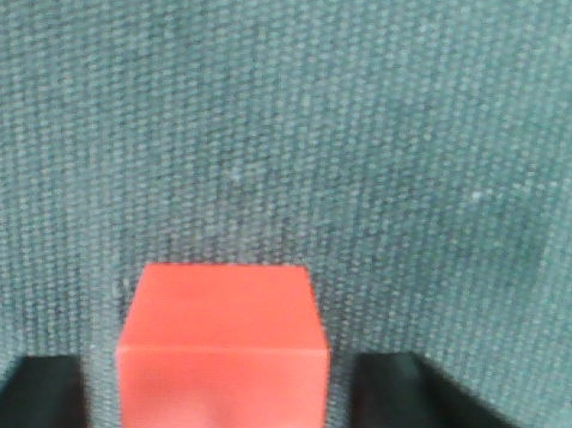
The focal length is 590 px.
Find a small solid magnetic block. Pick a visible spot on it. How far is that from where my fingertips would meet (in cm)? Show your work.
Where the fingertips would meet: pixel (211, 382), depth ≈ 12.0 cm
Small solid magnetic block: pixel (225, 355), depth ≈ 9.0 cm
Forward = object depth − fingertip depth = 9.0 − 12.0 = -3.0 cm
Right of the fingertips ≈ 0.2 cm
Down from the fingertips ≈ -1.1 cm
Straight-line distance = √(forward² + right² + down²) = √((-3.0)² + 0.2² + (-1.1)²) = 3.2 cm
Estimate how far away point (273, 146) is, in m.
0.11
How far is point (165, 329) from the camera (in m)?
0.10
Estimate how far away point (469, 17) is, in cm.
10.1
